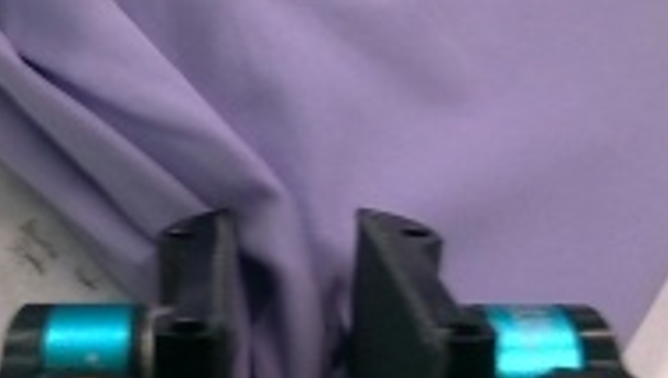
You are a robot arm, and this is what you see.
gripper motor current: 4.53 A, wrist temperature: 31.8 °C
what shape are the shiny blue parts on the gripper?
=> they look like short cylinders.
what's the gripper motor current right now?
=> 4.53 A
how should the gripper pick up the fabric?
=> pinch a raised fold gently
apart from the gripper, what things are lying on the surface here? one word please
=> cloth
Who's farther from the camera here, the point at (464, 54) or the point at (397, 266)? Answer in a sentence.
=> My answer is the point at (464, 54).
